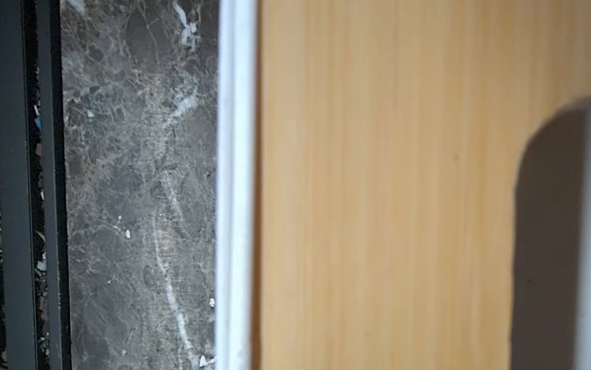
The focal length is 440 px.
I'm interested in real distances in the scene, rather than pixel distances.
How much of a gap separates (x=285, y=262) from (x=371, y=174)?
0.065ft

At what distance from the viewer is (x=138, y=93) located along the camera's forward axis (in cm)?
33.5

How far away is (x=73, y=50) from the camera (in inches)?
13.50

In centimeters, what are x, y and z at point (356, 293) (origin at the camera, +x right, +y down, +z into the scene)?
(1.0, 1.7, 7.1)

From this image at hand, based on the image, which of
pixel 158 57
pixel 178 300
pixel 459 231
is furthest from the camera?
pixel 158 57

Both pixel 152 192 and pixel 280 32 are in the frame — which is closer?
pixel 280 32

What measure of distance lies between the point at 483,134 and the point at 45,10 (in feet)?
1.161

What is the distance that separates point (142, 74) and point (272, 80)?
0.282 metres

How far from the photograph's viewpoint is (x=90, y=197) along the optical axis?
1.083ft

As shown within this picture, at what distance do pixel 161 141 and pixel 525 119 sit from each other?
0.289 meters

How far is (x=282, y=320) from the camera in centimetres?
7.3

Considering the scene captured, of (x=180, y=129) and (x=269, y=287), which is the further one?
(x=180, y=129)

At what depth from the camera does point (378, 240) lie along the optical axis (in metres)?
0.071

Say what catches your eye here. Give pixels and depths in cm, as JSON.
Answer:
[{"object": "bamboo-tan lid", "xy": [384, 249], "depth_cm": 7.1}]

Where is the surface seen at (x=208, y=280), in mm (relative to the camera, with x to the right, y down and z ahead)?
(-60, 65, 314)

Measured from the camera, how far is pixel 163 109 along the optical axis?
331 mm

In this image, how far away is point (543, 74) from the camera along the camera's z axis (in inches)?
2.77

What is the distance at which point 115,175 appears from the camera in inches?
12.99
